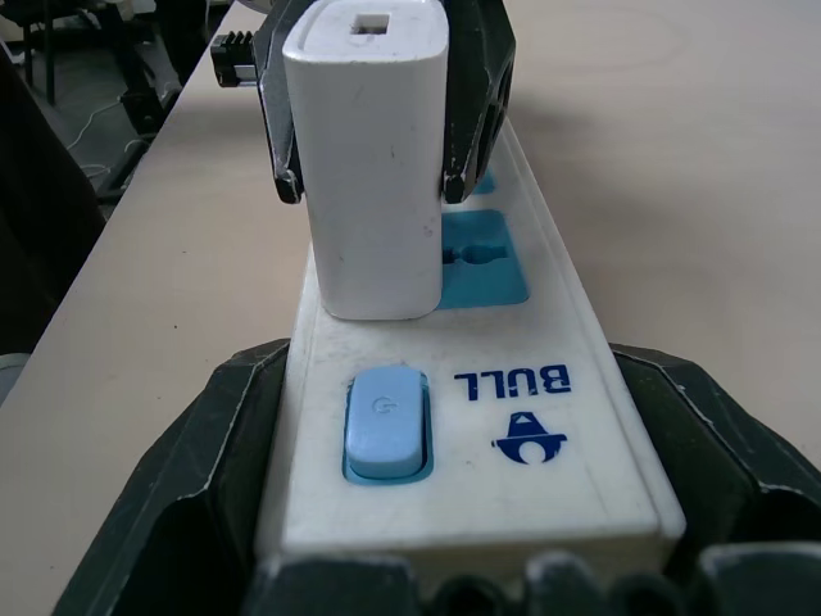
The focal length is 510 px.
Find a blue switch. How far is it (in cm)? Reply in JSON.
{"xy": [384, 424], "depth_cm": 7.2}
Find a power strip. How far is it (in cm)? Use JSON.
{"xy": [476, 372], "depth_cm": 8.1}
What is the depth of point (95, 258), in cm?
19.4
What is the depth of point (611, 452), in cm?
6.8
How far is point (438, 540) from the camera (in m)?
0.064
